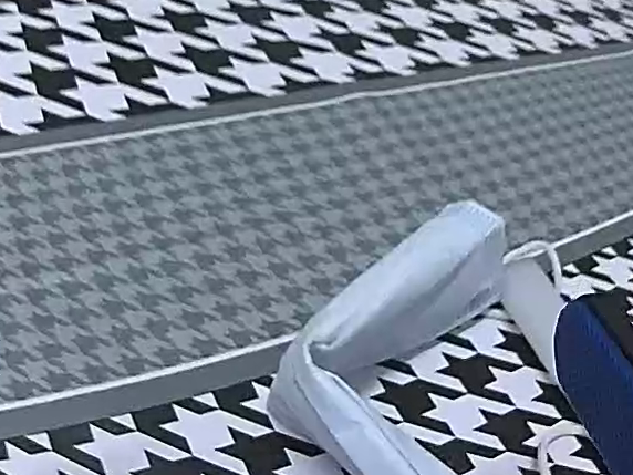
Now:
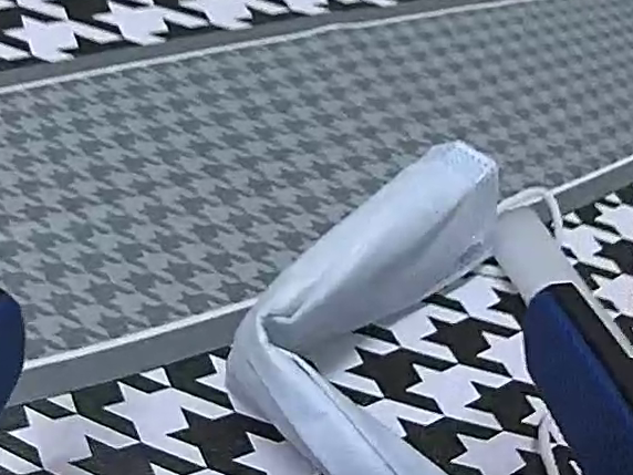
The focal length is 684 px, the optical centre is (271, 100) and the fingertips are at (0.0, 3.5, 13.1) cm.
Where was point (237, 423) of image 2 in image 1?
[276, 440]
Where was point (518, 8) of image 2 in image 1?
[527, 76]
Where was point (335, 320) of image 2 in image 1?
[364, 352]
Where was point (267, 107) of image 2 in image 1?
[300, 168]
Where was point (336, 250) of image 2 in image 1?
[366, 291]
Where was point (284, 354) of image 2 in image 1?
[327, 375]
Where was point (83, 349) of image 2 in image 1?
[141, 375]
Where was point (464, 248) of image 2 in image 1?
[474, 293]
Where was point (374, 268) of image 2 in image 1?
[398, 307]
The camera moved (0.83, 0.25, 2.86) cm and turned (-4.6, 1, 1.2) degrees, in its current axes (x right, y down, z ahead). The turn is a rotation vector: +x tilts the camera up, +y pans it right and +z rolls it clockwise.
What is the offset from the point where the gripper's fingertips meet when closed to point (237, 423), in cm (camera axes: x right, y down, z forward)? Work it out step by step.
Same point in image 1: (276, 440)
Lens distortion: too large to triangulate
Depth ≈ 15.3 cm
Right of the camera ≈ -0.8 cm
Down from the camera ≈ 7.9 cm
Offset = (right, down, depth) - fingertips = (-0.8, 7.9, 15.3) - (0.0, 3.5, 13.1) = (-0.8, 4.4, 2.2) cm
If I closed now, would that point be between the fingertips? no
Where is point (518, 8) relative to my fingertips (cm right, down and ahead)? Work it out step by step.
Same point in image 1: (527, 76)
Lens distortion: too large to triangulate
Depth ≈ 31.5 cm
Right of the camera ≈ 12.0 cm
Down from the camera ≈ -4.5 cm
Offset = (right, down, depth) - fingertips = (12.0, -4.5, 31.5) - (0.0, 3.5, 13.1) = (12.0, -8.0, 18.4) cm
If I closed now, would that point be between the fingertips? no
